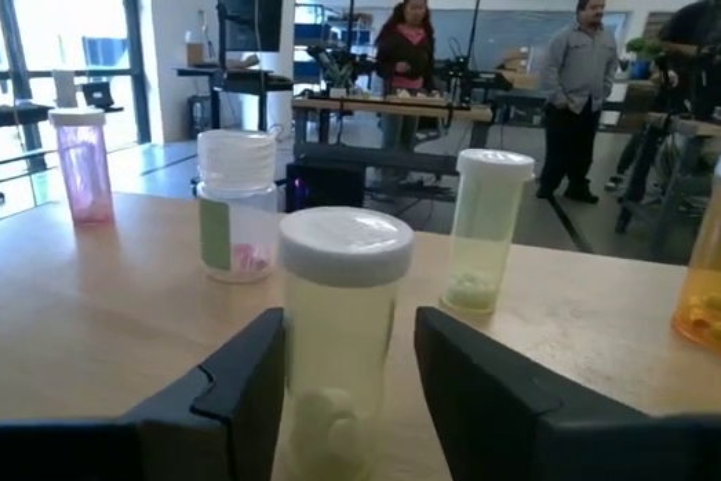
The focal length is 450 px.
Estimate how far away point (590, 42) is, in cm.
342.6
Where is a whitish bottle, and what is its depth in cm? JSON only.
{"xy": [237, 207], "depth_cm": 18.2}
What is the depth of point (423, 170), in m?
2.750
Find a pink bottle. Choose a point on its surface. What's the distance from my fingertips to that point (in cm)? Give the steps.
Where the fingertips would meet: pixel (359, 325), depth: about 10.9 cm
Pink bottle: pixel (86, 166), depth: about 24.4 cm
Forward = object depth - fingertip depth = 24.4 - 10.9 = 13.5 cm
Right of the fingertips: about -13.7 cm
Down from the fingertips: about -6.4 cm
Total distance = sqrt(forward^2 + right^2 + down^2) = sqrt(13.5^2 + (-13.7)^2 + (-6.4)^2) = 20.3 cm
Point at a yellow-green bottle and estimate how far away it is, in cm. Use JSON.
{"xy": [345, 248], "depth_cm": 8.0}
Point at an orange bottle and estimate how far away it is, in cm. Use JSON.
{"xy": [713, 276], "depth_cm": 16.2}
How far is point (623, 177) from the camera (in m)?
3.506
